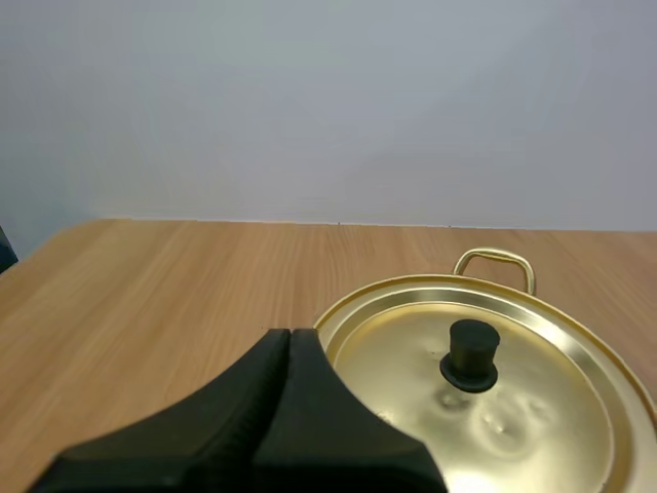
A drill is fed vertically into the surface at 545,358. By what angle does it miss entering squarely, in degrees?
6
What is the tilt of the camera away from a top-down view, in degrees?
60
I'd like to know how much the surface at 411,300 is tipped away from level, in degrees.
51
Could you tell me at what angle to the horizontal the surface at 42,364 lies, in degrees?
0
